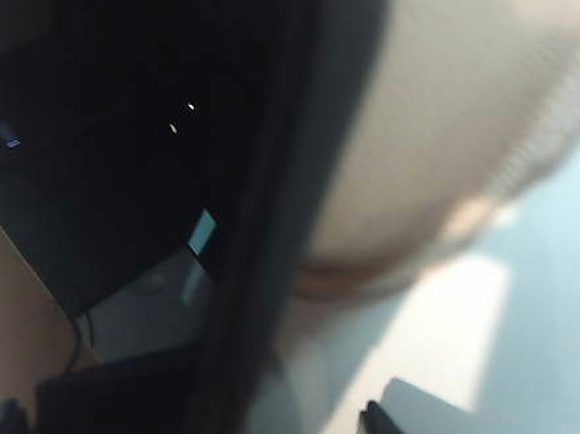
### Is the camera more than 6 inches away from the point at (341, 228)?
no

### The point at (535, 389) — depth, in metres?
0.102 metres

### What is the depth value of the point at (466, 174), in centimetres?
10.0 centimetres

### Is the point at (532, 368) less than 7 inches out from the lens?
yes

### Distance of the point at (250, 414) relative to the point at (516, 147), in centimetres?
7.8 centimetres

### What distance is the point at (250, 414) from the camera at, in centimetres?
13.2 centimetres

